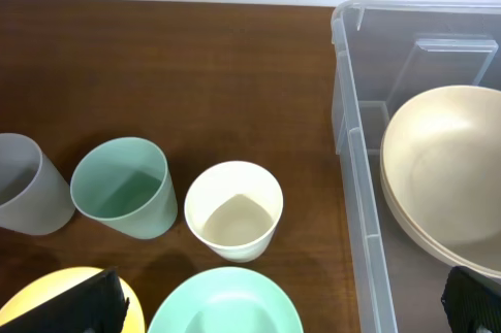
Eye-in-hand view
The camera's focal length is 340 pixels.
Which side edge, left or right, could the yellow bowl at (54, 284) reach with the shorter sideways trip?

Left.

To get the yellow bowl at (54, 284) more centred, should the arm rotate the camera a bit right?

No.

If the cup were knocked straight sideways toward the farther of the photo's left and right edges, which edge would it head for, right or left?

Right.

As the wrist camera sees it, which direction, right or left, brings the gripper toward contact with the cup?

Left.

